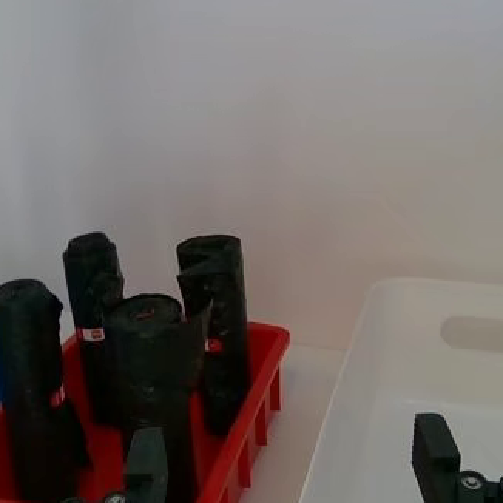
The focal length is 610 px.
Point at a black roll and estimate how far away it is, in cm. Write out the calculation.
Position in the image: (47, 434)
Endpoints: (0, 399), (63, 388)
Size in pixels = √((63 − 0)² + (399 − 388)²) = 64 px
Real size ≈ 3.8 cm
Distance = focal length × real size / size in pixels = 610 × 3.8 / 64 = 36.2 cm
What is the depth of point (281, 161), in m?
0.560
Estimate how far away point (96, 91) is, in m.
0.585
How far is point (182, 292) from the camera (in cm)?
43.7
